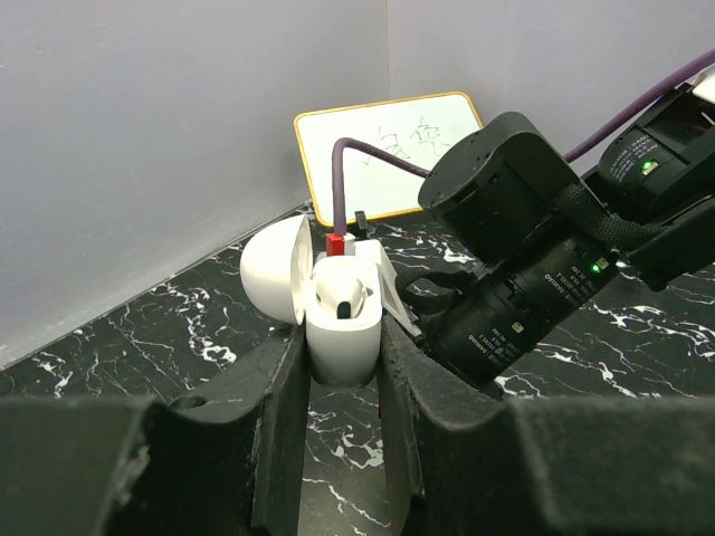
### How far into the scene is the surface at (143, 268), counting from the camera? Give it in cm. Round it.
The camera is 60 cm from the surface at (143, 268).

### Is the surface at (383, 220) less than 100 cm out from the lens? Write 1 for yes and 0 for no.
1

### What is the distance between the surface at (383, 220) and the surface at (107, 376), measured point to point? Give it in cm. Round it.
Best guess: 42 cm.

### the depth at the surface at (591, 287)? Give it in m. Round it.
0.25 m from the camera.

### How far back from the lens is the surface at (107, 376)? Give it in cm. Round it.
I'd estimate 45 cm.

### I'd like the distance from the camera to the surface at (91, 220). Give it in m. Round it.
Approximately 0.53 m.

